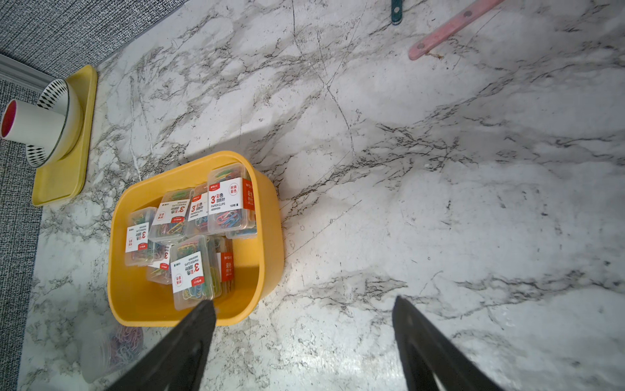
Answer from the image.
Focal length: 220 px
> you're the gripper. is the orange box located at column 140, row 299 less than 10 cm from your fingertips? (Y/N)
N
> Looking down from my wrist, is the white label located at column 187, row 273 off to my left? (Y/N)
Y
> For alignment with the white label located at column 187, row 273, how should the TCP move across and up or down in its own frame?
The gripper should go 13.6 cm left and 10.5 cm down.
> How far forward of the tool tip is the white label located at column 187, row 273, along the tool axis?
12.1 cm more.
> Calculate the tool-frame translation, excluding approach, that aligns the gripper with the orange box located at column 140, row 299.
The sideways and vertical offset from the gripper's axis to the orange box located at column 140, row 299 is 22.6 cm left and 17.1 cm down.
